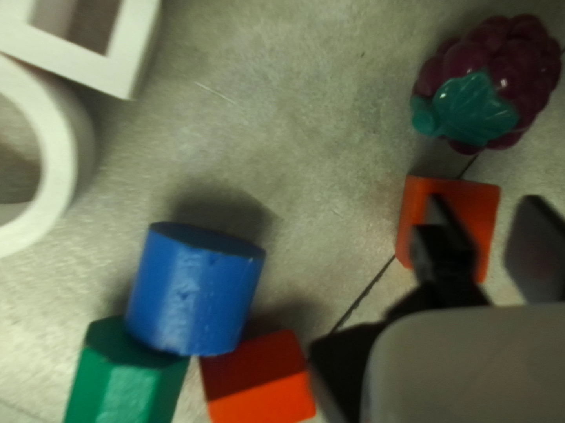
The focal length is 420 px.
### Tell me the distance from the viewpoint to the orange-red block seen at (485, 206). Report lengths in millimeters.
about 160 mm

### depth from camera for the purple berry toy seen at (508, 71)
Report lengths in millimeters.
about 140 mm

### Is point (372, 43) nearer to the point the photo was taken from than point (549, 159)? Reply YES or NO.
YES

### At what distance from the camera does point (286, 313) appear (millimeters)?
about 193 mm

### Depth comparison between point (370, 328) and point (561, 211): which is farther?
point (561, 211)

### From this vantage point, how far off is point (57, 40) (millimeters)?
about 112 mm

